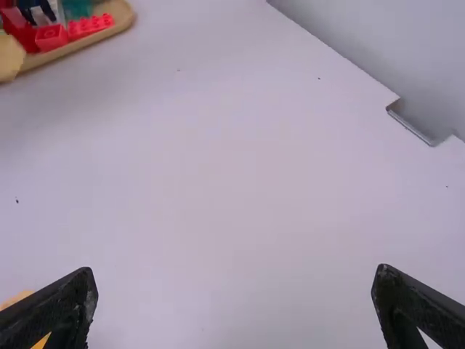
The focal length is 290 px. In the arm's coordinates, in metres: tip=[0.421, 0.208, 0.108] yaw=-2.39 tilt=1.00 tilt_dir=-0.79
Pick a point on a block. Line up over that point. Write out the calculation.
Block: at (51, 36)
Where the gripper would land: (245, 321)
Gap right in the picture ≈ -0.245 m
Gap up in the picture ≈ 0.336 m
Picture right, in the arm's axes = (cos(yaw), sin(yaw)) = (cos(-2.39), sin(-2.39)) = (-0.731, -0.683)
Picture up, in the arm's axes = (-sin(yaw), cos(yaw)) = (0.683, -0.731)
Move = gap right × picture right + gap up × picture up = -0.245 × (-0.731, -0.683) + 0.336 × (0.683, -0.731) = (0.409, -0.078) m
New position = tip + move = (0.421, 0.208) + (0.409, -0.078) = (0.830, 0.130) m
Length of the move = √(0.409² + (-0.078)²) = 0.416 m
Already lined up (within 0.02 m)? 0.416 ≥ 0.02, so no
